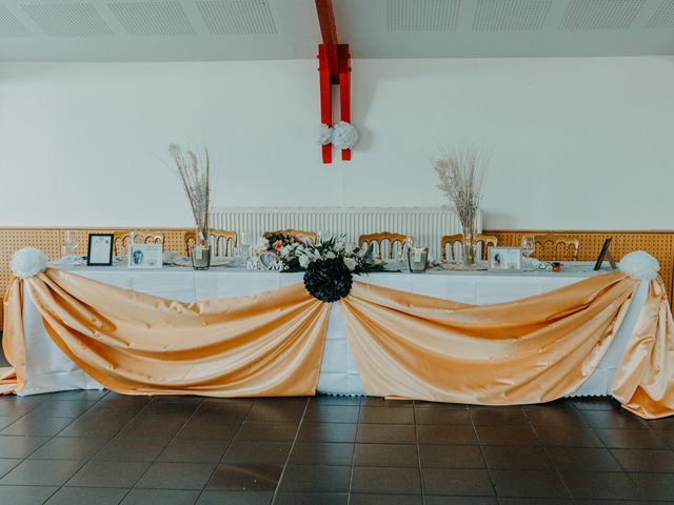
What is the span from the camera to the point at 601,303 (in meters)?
3.58

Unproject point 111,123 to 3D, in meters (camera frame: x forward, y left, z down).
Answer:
(6.34, 2.37, -1.36)

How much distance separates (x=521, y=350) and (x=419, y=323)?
2.07 feet

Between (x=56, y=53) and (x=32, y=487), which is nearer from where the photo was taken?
(x=32, y=487)

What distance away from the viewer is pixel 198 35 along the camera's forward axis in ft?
18.6

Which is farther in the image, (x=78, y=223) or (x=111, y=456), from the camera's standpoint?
(x=78, y=223)

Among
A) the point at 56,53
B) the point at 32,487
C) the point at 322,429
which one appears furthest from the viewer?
the point at 56,53

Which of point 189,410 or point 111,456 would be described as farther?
point 189,410

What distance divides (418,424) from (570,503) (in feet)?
3.28

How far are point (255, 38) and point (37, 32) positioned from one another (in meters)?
2.02

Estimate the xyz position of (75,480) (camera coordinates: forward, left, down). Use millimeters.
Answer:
(2725, 1182, 1030)

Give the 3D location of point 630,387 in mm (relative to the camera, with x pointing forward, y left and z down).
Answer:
(3525, -1714, 791)

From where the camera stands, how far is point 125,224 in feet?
21.0

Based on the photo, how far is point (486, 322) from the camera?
3619mm

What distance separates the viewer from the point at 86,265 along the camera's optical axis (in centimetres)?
413

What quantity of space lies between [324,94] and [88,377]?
3.54 m

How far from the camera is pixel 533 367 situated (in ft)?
11.9

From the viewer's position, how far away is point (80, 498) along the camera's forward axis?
2.57 m

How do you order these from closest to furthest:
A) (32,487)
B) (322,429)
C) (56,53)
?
(32,487) → (322,429) → (56,53)

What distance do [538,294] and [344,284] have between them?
1.18 m

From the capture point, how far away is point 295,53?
605 centimetres

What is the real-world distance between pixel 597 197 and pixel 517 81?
1.42 metres

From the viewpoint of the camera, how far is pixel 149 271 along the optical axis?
3.87 m
